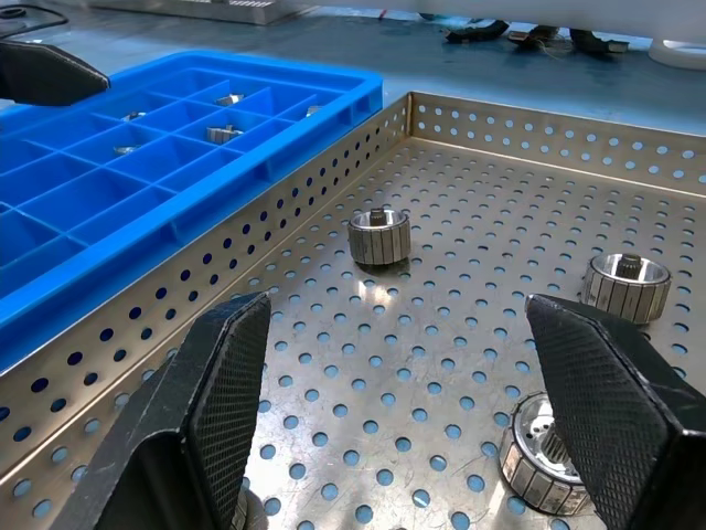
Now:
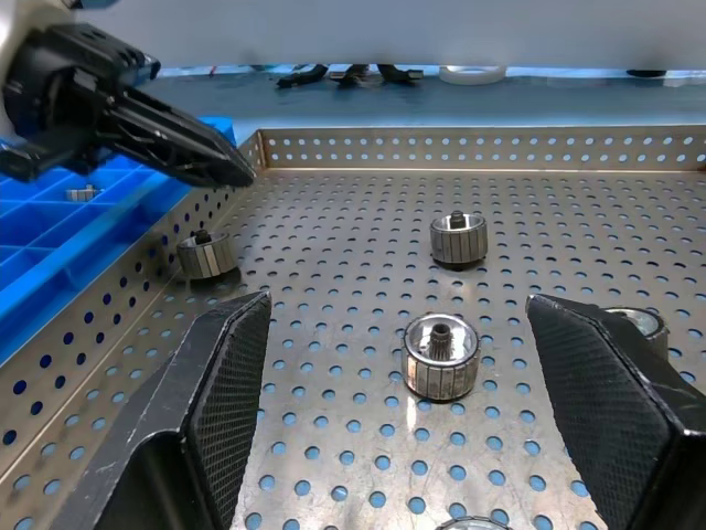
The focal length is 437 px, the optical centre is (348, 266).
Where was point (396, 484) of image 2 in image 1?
out of view
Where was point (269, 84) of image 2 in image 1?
[438, 37]
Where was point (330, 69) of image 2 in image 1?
[511, 27]
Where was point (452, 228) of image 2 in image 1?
[620, 274]
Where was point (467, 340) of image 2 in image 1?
hidden
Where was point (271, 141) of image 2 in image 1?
[421, 108]
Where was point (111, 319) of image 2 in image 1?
[208, 279]
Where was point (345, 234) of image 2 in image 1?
[477, 239]
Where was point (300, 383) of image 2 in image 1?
[376, 416]
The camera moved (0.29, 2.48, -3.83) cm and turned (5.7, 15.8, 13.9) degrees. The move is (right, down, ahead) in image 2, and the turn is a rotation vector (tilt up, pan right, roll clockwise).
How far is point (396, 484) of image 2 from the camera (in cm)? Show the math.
Same point in image 1: out of view, so can't triangulate
Estimated depth ≈ 16.8 cm
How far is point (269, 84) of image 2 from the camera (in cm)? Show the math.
Same point in image 1: (438, 37)
Lens distortion: small
Corrected for the turn = (438, 37) rotated by (-5.7, -15.8, -13.9) degrees = (266, 90)
Shift in y = 90 - 84 = 6 px, too small to triangulate
Estimated depth ≈ 72.8 cm
